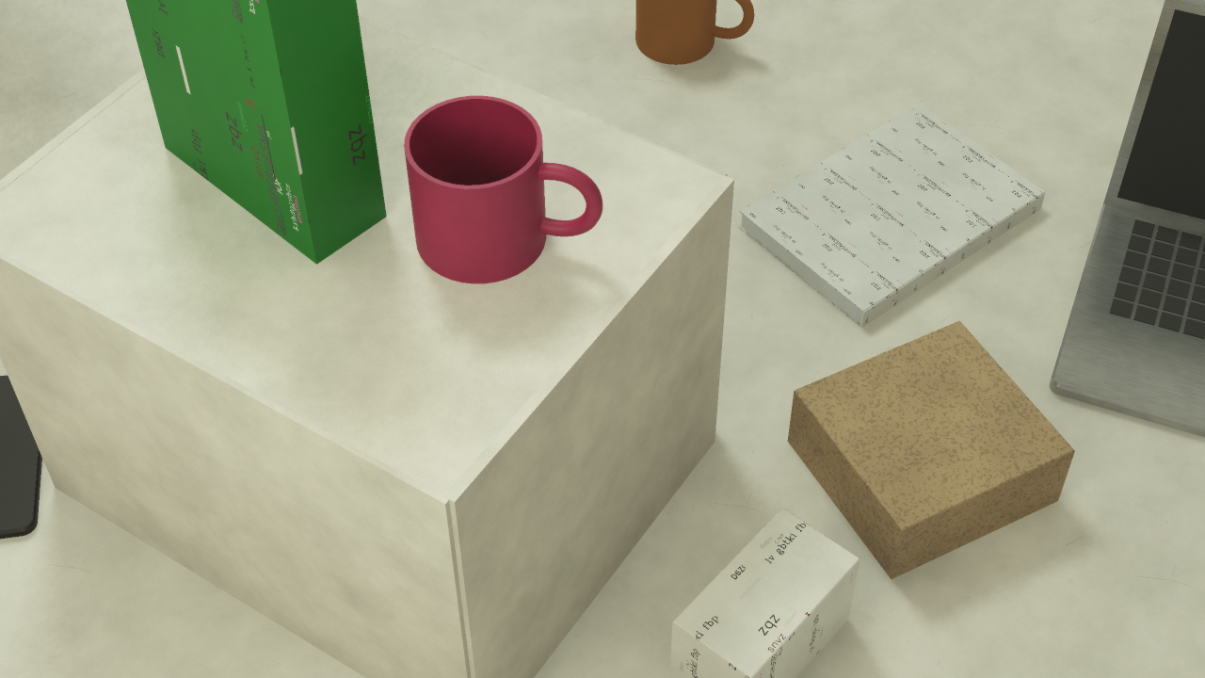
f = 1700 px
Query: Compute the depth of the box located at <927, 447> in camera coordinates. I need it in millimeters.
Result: 1182 millimeters
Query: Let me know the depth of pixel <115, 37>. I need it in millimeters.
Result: 1579 millimeters
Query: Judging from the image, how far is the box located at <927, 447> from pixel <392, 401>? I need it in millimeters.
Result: 419 millimeters
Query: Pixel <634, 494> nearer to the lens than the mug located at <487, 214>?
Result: no
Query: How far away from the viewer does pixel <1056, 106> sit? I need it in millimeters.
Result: 1509 millimeters
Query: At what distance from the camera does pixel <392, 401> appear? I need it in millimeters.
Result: 946 millimeters
